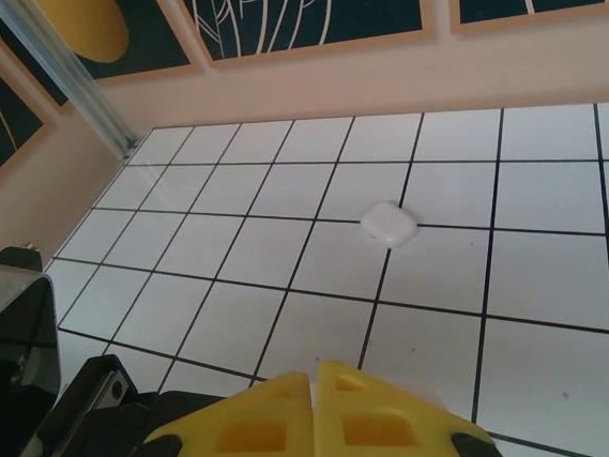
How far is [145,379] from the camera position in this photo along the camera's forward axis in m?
0.446

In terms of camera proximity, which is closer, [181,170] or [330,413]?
[330,413]

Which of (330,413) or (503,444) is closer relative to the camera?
(330,413)

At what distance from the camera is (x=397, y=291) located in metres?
0.419

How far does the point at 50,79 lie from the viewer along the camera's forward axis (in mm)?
709

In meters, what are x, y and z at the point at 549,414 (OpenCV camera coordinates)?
(0.184, 0.140, 0.313)

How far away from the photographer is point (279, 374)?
403 millimetres

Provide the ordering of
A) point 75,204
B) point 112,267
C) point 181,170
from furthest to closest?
1. point 75,204
2. point 181,170
3. point 112,267

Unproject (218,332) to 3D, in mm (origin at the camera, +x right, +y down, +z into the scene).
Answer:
(-92, 112, 455)

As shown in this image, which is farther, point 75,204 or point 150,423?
point 75,204

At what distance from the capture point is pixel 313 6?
527mm

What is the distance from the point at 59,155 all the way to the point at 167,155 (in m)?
0.190

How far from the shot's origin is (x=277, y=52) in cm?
59.3

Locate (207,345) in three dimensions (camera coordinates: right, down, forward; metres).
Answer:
(-0.104, 0.125, 0.450)

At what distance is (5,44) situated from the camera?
645 millimetres

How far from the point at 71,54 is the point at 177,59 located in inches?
8.06

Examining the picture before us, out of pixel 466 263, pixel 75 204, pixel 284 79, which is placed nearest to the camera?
pixel 466 263

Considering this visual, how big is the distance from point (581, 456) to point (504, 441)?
4.9 centimetres

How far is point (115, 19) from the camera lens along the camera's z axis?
2.072 ft

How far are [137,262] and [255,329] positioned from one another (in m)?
0.223

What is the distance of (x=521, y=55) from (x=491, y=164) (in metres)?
0.135

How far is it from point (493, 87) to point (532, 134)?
0.271 ft

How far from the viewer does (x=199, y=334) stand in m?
0.462
